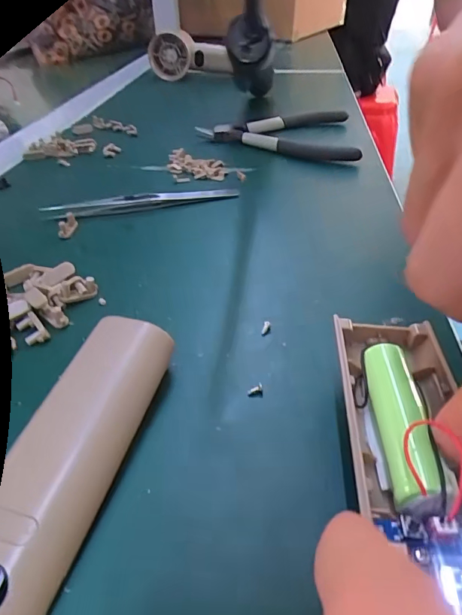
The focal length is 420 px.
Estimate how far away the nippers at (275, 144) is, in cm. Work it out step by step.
Edge pixels: (196, 127), (361, 156)
True span across the view ≈ 15.7 cm
Apparent span = √((361 - 196)² + (156 - 127)²) = 168 px
Distance = focal length · true span / apparent span = 420 · 15.7 / 168 = 39.2 cm
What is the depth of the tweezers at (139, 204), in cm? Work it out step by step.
Edge pixels: (42, 213), (239, 191)
True span across the view ≈ 13.2 cm
Apparent span = √((239 - 42)² + (213 - 191)²) = 198 px
Distance = focal length · true span / apparent span = 420 · 13.2 / 198 = 28.0 cm
